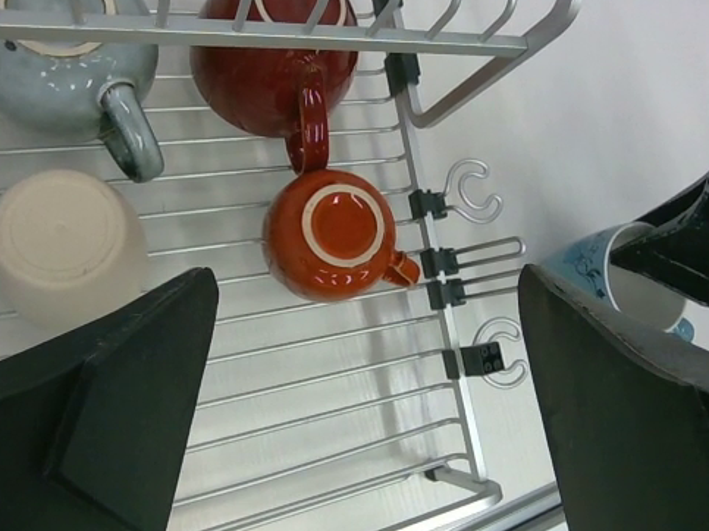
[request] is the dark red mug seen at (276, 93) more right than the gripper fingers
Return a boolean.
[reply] false
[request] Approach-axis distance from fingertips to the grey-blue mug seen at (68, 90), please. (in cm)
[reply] 14.0 cm from the fingertips.
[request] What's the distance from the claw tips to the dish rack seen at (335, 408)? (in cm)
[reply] I estimate 29.0 cm.
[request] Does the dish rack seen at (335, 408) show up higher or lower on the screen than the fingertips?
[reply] The dish rack seen at (335, 408) is lower in the 2D image.
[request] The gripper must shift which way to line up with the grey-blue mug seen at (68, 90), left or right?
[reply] That's left.
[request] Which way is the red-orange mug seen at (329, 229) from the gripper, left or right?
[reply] Pretty sure it's left.
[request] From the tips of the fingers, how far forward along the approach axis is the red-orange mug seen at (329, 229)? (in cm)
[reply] Estimated 12.1 cm.
